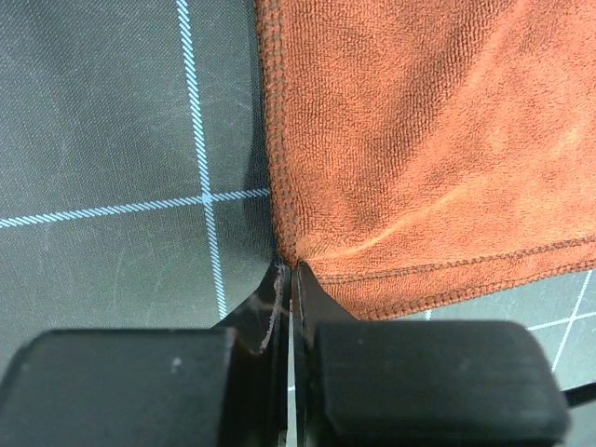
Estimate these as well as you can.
**Along the approach direction, how far must the gripper still advance to reach the rust-brown cloth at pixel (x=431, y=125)?**
About 1.5 inches

**Is the rust-brown cloth to the gripper's left or to its right?**
Right

